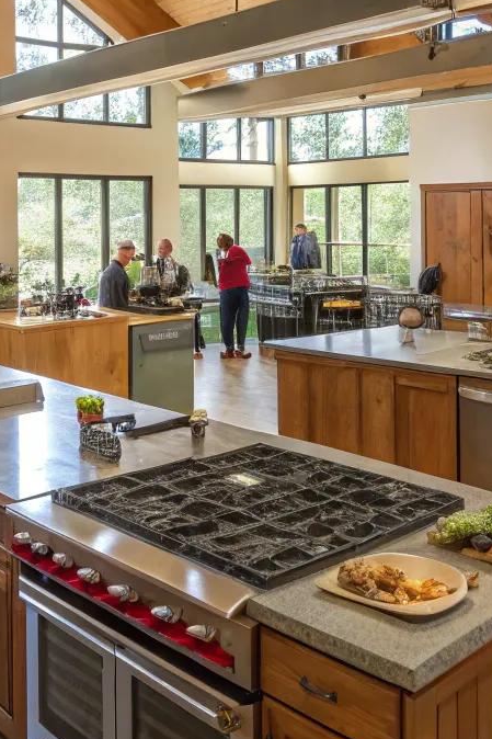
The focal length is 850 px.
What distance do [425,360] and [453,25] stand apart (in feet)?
23.7

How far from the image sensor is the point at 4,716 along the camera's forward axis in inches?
109

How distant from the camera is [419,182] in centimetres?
1206

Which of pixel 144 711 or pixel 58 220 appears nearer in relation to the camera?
pixel 144 711

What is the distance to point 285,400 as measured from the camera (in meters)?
5.79

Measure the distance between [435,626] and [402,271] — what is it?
12.7m

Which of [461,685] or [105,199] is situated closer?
[461,685]

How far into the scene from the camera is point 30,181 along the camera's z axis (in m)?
11.3

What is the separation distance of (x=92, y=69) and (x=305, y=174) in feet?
35.7

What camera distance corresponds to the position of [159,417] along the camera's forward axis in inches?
137

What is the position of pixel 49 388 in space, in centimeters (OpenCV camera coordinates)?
(-99, 8, 428)

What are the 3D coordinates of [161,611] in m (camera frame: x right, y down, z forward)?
(-0.20, 0.54, 2.01)

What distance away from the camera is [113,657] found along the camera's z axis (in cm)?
219

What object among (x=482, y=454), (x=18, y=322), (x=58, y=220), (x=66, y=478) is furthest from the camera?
(x=58, y=220)

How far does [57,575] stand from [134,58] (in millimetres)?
2629

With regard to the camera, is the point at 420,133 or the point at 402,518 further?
the point at 420,133

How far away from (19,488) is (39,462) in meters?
0.30

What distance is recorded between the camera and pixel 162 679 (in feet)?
6.72

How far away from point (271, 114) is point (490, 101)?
3.02 metres

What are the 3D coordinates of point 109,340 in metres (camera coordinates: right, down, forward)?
(-1.19, -0.27, 7.31)

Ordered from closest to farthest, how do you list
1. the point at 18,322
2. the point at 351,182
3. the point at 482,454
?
the point at 482,454 < the point at 18,322 < the point at 351,182

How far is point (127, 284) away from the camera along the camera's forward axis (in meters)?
8.02

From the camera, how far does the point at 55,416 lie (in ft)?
11.9
